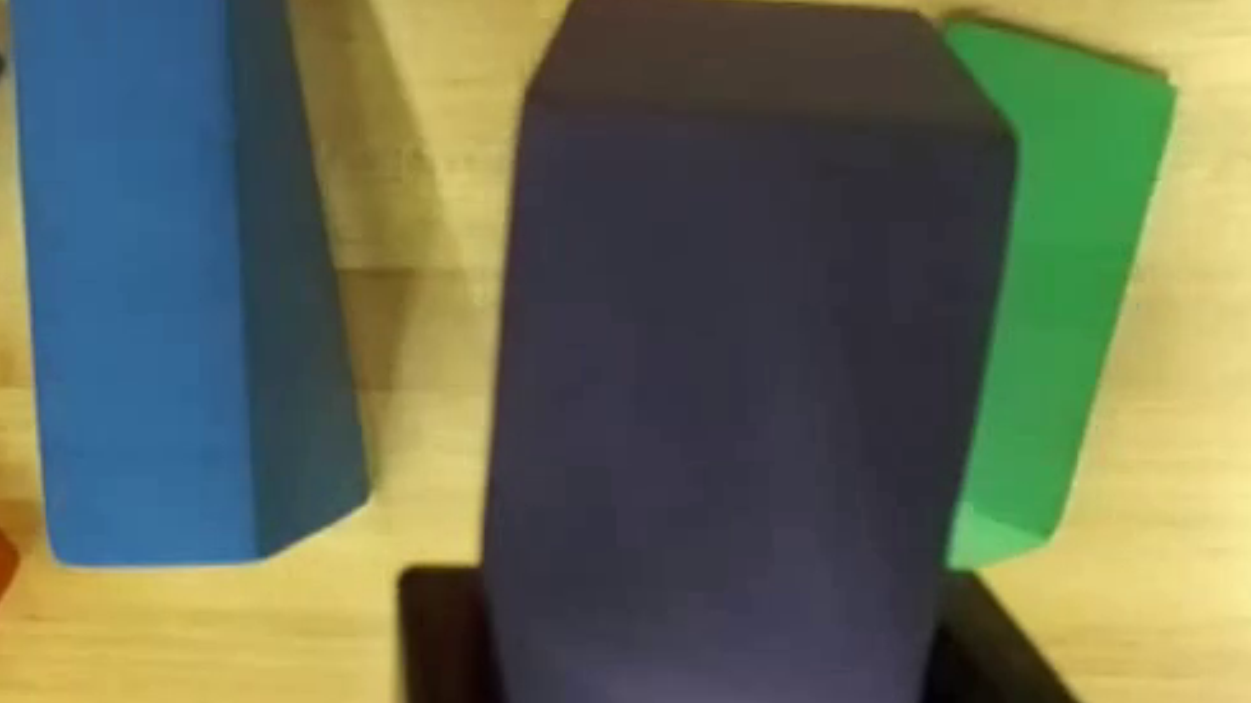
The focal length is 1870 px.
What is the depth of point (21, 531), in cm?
39.0
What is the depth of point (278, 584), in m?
0.38
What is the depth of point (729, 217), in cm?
13.8
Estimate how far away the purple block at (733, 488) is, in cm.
14.5
